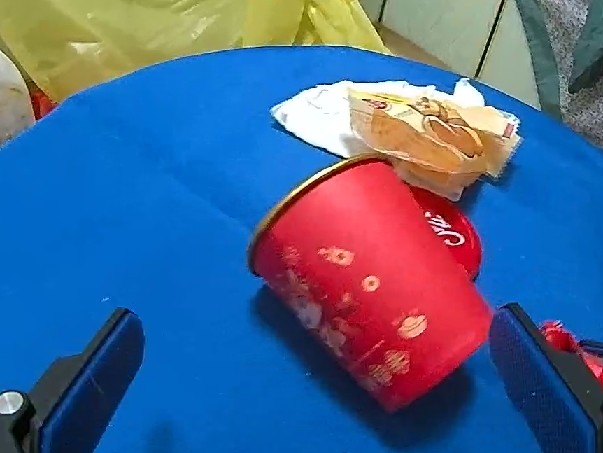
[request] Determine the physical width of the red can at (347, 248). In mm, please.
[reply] 54
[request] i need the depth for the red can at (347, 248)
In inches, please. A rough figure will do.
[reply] 5
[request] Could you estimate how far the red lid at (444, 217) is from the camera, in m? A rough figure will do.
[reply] 0.22
